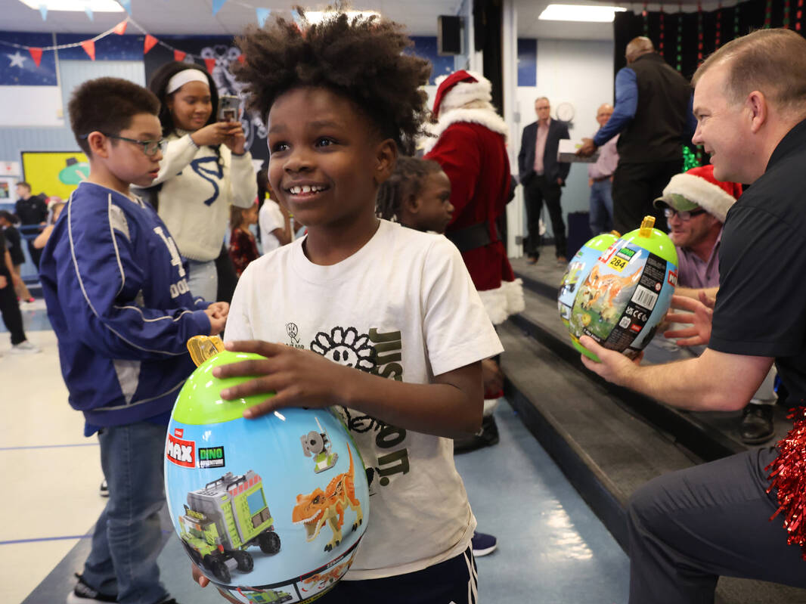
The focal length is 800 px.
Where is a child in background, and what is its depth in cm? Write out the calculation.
Pixel: (426, 213)
Opposite edges: (409, 159), (488, 553)
Size in the image = √((488 - 409)² + (553 - 159)²) = 402 px
Actual size ≈ 117.8 cm
Distance from the camera = focal length × actual size / size in the image = 800 × 117.8 / 402 = 234.4 cm
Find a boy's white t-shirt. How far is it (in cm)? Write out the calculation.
Pixel: (386, 340)
Opposite edges: (351, 255), (435, 563)
Size in the image = √((435 - 351)² + (563 - 255)²) = 319 px
Actual size ≈ 48.8 cm
Distance from the camera = focal length × actual size / size in the image = 800 × 48.8 / 319 = 122.4 cm
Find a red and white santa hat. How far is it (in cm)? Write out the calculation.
Pixel: (699, 192)
Opposite edges: (661, 191), (740, 194)
Size in the image = √((740 - 661)² + (194 - 191)²) = 79 px
Actual size ≈ 23.1 cm
Distance from the camera = focal length × actual size / size in the image = 800 × 23.1 / 79 = 233.9 cm
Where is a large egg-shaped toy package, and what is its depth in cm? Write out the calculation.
Pixel: (621, 291)
Opposite edges: (578, 349), (663, 233)
Size in the image = √((663 - 578)² + (349 - 233)²) = 144 px
Actual size ≈ 31.1 cm
Distance from the camera = focal length × actual size / size in the image = 800 × 31.1 / 144 = 172.8 cm
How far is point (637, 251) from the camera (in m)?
1.709
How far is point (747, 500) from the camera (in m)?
1.431
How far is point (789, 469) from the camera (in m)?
1.388
